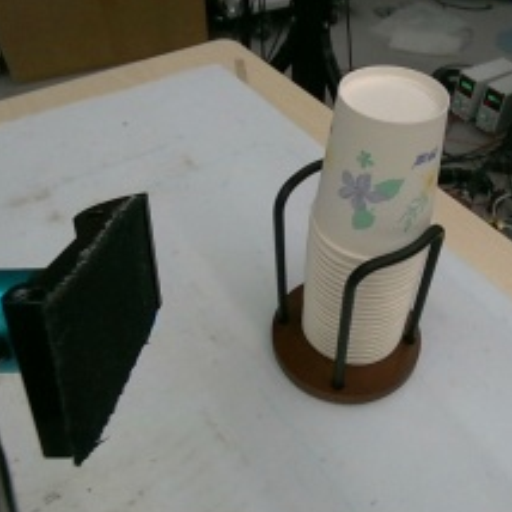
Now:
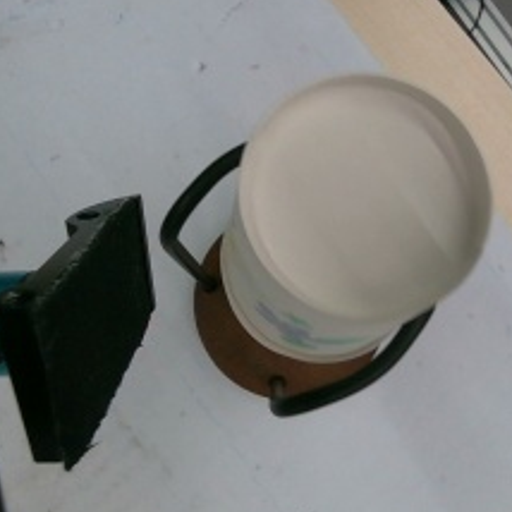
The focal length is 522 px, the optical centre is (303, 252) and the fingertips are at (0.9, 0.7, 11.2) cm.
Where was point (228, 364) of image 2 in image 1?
[299, 380]
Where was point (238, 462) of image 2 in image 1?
[306, 455]
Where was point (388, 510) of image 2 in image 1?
[445, 500]
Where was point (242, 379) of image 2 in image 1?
[310, 390]
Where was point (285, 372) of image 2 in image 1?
[344, 377]
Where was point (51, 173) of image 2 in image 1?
[172, 261]
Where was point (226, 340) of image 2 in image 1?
[298, 361]
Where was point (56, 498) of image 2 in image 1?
[148, 480]
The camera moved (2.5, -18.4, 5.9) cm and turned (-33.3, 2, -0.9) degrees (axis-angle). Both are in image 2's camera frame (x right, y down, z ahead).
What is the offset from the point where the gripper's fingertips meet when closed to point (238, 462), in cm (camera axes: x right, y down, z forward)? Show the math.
Match in image 1: (306, 455)
Lens distortion: small
Corrected for the turn = (306, 455) rotated by (33.3, -2, 0.9) degrees = (287, 140)
Disparity in y = 140 - 462 = -322 px
Pixels from centre = 140 - 252 = -112 px
Depth = (focal length · move down - pixels from centre · move ahead) / disparity = (522 · (-18.4) - (-112) · 5.9) / (-322) = (-9604.8 - (-660.8)) / (-322) = -8944 / (-322) = 27.8 cm
Right of the camera = (x - centre x) · depth / focal length = (238 - 303) · 27.8 / 522 = -3.5 cm
Down from the camera = (y - centre y) · depth / focal length = (462 - 252) · 27.8 / 522 = 11.2 cm
Offset = (right, down, depth) - fingertips = (-3.5, 11.2, 27.8) - (0.9, 0.7, 11.2) = (-4.4, 10.5, 16.6) cm
If I closed now, would that point be between the fingertips? no
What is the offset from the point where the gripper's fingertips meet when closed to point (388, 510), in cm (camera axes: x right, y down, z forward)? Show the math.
Match in image 1: (445, 500)
Lens distortion: small
Corrected for the turn = (445, 500) rotated by (33.3, -2, 0.9) degrees = (412, 181)
Disparity in y = 181 - 510 = -329 px
Pixels from centre = 181 - 252 = -71 px
Depth = (focal length · move down - pixels from centre · move ahead) / disparity = (522 · (-18.4) - (-71) · 5.9) / (-329) = (-9604.8 - (-418.9)) / (-329) = -9185.9 / (-329) = 27.9 cm
Right of the camera = (x - centre x) · depth / focal length = (388 - 303) · 27.9 / 522 = 4.5 cm
Down from the camera = (y - centre y) · depth / focal length = (510 - 252) · 27.9 / 522 = 13.8 cm
Offset = (right, down, depth) - fingertips = (4.5, 13.8, 27.9) - (0.9, 0.7, 11.2) = (3.6, 13.1, 16.7) cm
If I closed now, would that point be between the fingertips? no
